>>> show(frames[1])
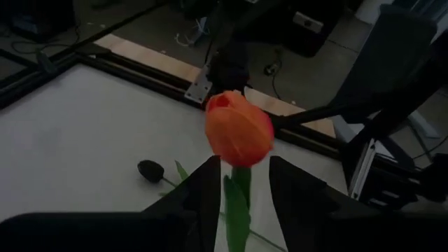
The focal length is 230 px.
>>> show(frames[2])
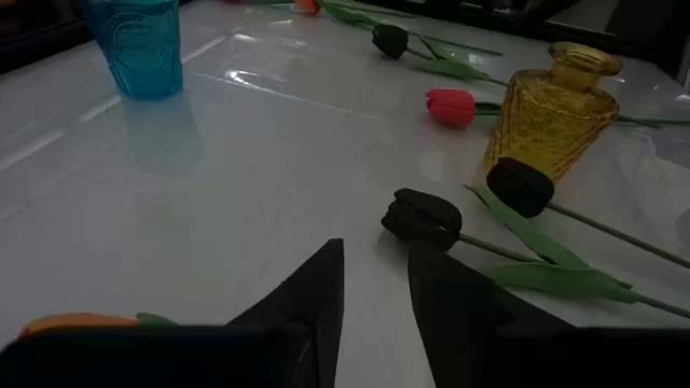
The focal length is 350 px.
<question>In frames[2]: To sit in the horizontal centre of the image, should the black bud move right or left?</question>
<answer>left</answer>
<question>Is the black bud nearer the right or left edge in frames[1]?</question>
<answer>left</answer>
